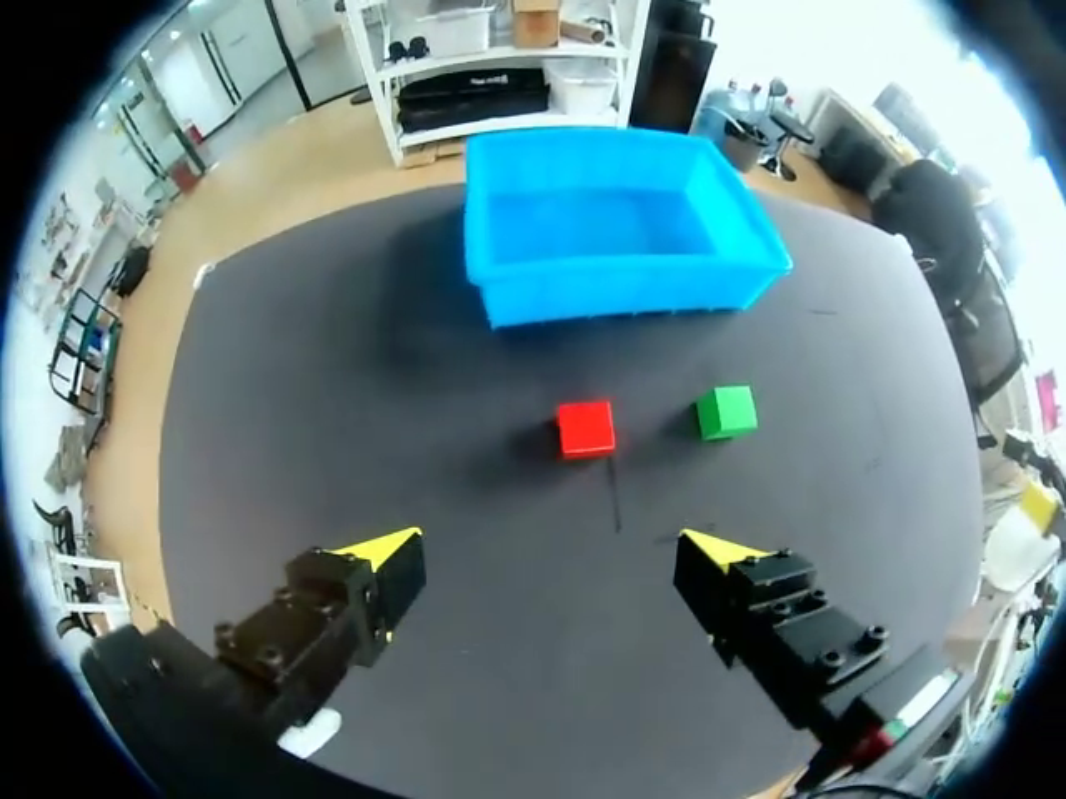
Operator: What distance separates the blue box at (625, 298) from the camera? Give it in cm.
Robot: 23.0 cm.
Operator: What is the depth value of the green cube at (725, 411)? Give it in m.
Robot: 0.204 m.
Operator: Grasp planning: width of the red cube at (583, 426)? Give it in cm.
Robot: 3.2 cm.
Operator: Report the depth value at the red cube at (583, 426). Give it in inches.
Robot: 7.9 in.
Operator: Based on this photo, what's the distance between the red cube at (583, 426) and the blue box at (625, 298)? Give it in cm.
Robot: 9.7 cm.
